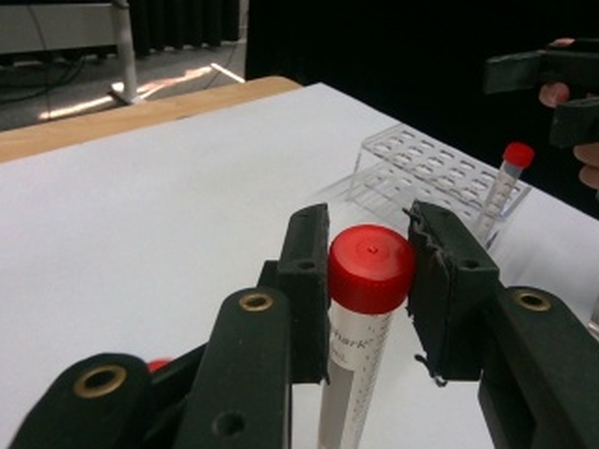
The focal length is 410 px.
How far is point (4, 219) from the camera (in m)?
0.333
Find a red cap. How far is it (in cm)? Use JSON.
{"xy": [371, 253], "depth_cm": 9.1}
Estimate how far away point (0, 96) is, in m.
1.627
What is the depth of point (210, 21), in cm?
237.8
